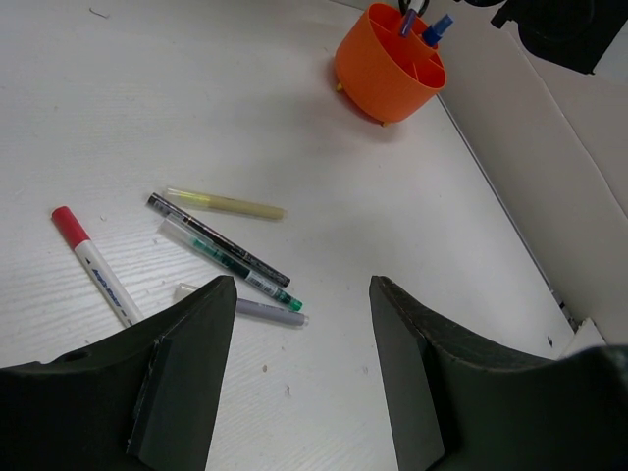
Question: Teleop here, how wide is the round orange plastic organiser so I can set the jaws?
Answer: About 0.138 metres

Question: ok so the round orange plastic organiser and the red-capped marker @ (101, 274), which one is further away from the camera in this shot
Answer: The round orange plastic organiser

